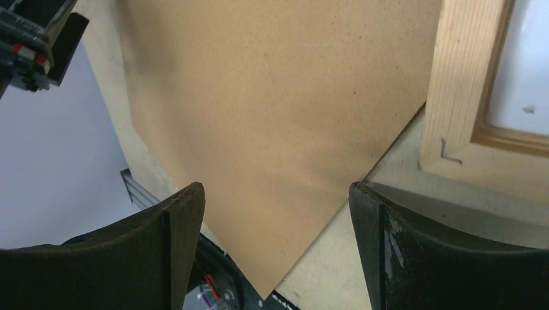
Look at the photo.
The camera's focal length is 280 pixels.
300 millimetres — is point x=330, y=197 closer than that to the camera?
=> yes
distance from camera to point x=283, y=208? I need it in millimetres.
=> 214 millimetres
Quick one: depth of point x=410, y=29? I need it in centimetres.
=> 10.5 centimetres
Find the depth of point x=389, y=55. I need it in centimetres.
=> 11.5 centimetres
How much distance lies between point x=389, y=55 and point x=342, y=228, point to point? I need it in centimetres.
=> 10.7 centimetres
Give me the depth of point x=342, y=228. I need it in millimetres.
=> 178 millimetres
